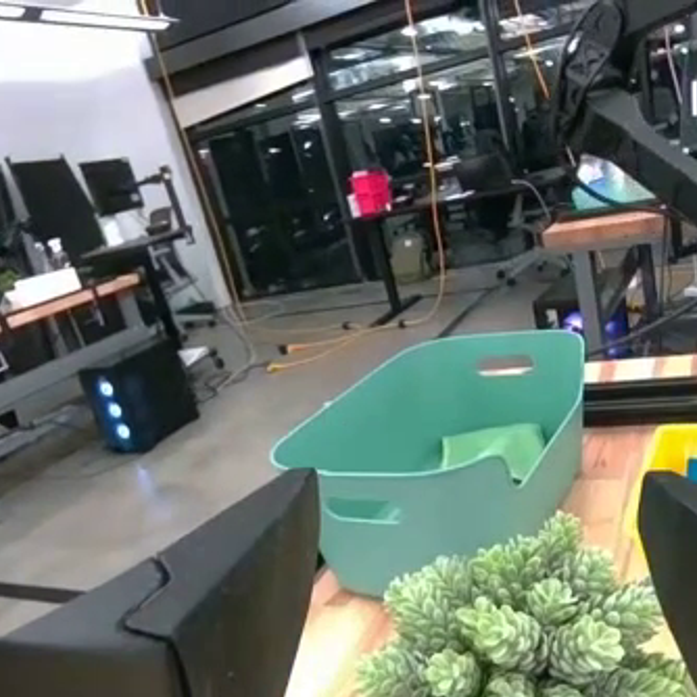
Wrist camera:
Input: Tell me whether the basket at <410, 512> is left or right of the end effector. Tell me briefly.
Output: The answer is left.
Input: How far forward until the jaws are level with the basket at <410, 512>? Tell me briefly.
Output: 28.2 centimetres in the pointing direction.
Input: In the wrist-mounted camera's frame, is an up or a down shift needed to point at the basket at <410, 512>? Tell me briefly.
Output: Down, toward the basket at <410, 512>.
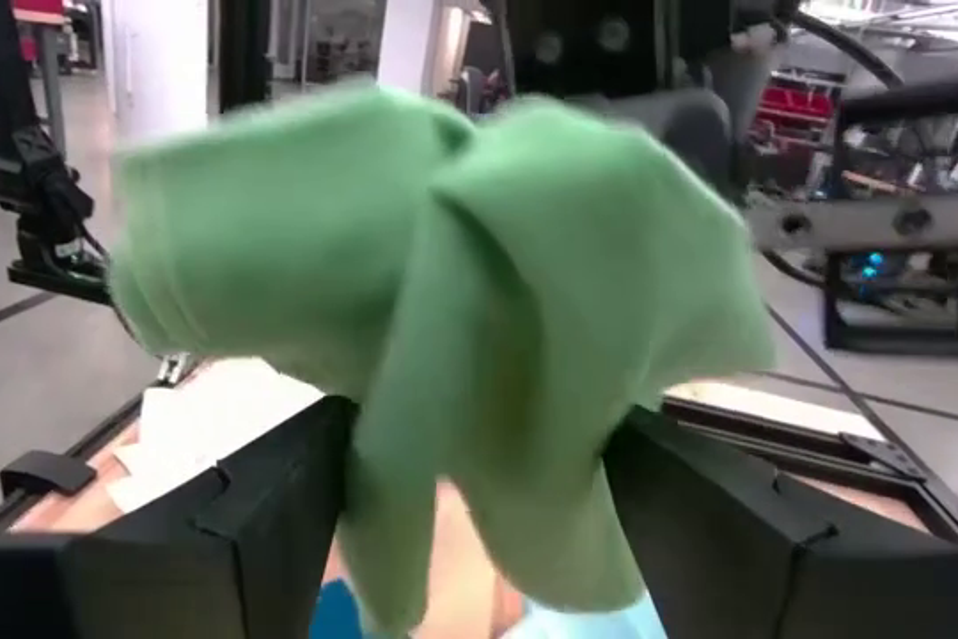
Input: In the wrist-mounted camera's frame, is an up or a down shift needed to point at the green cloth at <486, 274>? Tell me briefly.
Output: Up, toward the green cloth at <486, 274>.
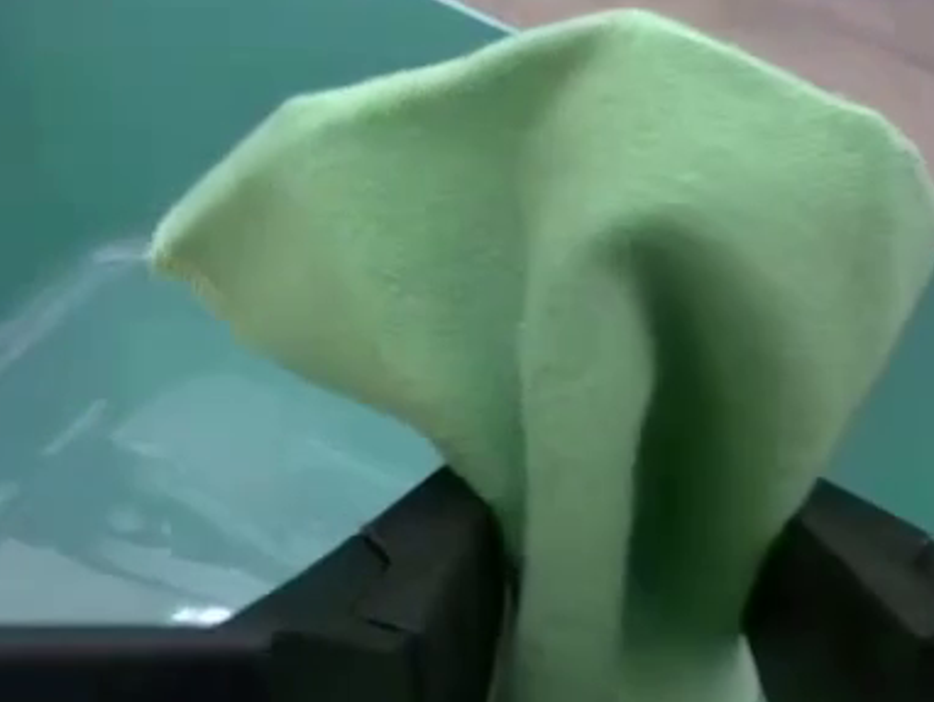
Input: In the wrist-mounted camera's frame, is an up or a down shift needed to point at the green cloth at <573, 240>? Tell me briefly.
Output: Up, toward the green cloth at <573, 240>.
